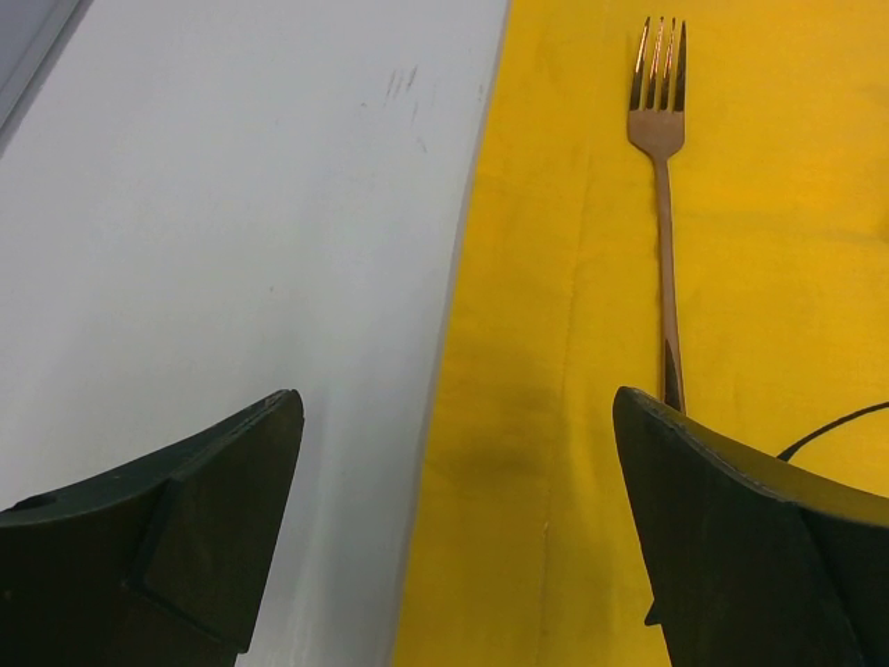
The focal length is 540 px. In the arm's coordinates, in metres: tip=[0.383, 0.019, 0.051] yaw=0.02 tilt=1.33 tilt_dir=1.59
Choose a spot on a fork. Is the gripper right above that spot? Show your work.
Fork: at (656, 121)
Going straight down, the gripper lands at: (455, 436)
Error right in the picture: about 0.084 m
Error up in the picture: about 0.131 m
Picture right, in the arm's axes = (cos(yaw), sin(yaw)) = (cos(0.02), sin(0.02)) = (1.000, 0.020)
Picture up, in the arm's axes = (-sin(yaw), cos(yaw)) = (-0.020, 1.000)
Move = error right * picture right + error up * picture up = 0.084 * (1.000, 0.020) + 0.131 * (-0.020, 1.000) = (0.081, 0.133) m
Goal = tip + move = (0.383, 0.019) + (0.081, 0.133) = (0.464, 0.152) m
Distance to move = sqrt(0.081^2 + 0.133^2) = 0.156 m
Lined up (within 0.02 m)? 0.156 >= 0.02, so no
